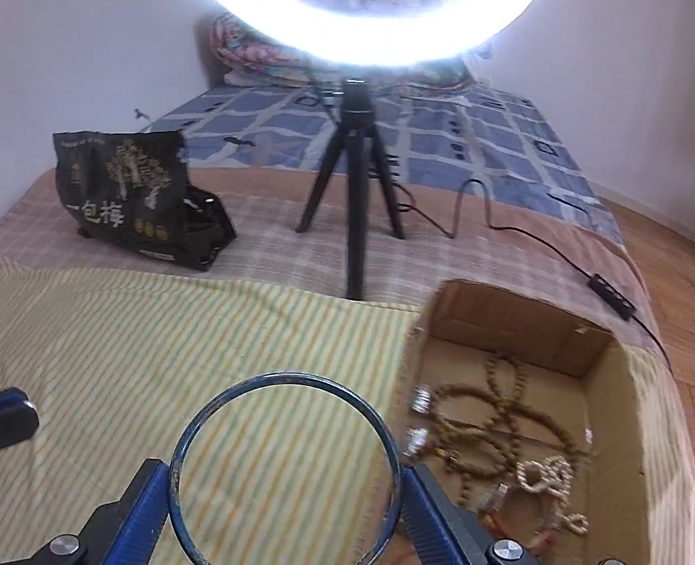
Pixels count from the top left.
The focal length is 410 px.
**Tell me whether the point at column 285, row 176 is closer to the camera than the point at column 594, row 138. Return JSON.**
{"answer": true}

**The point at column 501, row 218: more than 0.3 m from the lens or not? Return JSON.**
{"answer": true}

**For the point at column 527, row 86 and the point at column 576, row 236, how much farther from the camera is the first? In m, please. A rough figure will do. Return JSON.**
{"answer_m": 0.82}

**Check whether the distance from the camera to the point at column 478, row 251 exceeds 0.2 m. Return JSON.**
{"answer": true}

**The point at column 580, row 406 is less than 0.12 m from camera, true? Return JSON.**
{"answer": false}

